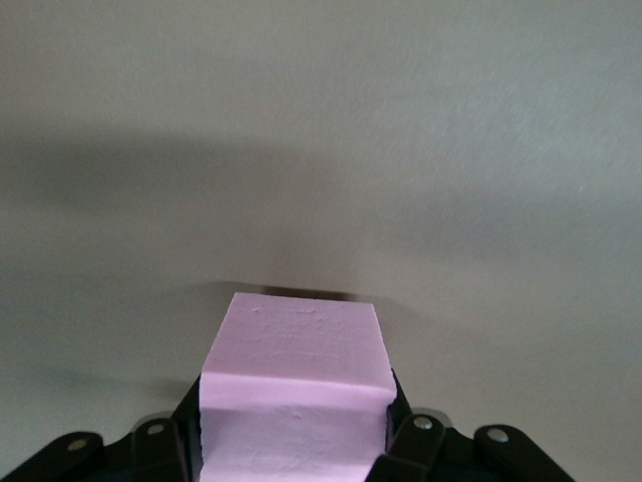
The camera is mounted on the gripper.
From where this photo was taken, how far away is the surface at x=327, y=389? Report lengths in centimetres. Looks like 11.9 cm.
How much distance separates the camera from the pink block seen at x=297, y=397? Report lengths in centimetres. That's 11.9 cm.
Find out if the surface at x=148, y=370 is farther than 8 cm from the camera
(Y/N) Y.
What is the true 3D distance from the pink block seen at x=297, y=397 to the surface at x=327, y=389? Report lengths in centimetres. That's roughly 1.0 cm.
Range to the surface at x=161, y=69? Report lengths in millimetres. It's about 167 mm away.
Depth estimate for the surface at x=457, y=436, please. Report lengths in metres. 0.113 m from the camera.
